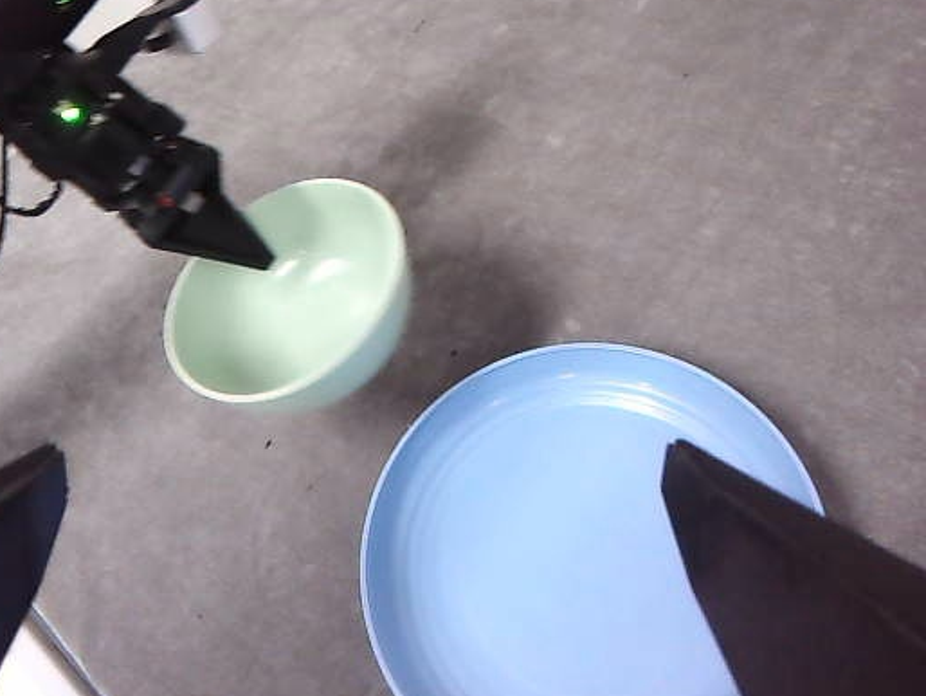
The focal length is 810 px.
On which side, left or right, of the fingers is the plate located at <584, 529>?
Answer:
right
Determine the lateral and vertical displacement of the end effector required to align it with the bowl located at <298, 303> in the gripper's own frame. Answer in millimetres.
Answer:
left 37 millimetres, then down 108 millimetres
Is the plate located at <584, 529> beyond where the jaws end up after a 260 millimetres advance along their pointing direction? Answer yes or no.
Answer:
no
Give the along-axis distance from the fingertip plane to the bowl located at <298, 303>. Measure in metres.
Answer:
0.31 metres
